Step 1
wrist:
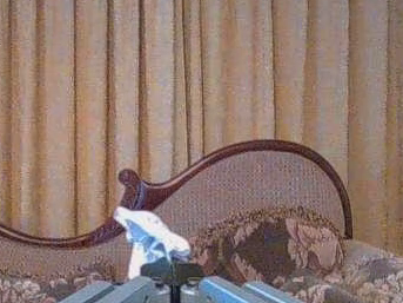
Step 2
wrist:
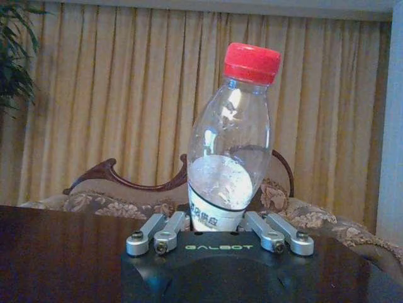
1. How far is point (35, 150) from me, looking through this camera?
About 241 cm.
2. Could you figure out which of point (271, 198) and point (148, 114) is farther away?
Point (148, 114).
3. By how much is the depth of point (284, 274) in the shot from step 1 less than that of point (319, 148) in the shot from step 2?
96 cm.
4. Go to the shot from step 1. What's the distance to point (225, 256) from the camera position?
About 142 cm.
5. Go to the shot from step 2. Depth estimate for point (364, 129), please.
About 232 cm.
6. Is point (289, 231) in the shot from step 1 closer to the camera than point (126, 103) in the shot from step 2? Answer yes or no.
Yes.
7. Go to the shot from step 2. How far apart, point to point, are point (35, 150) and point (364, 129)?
About 319 cm.
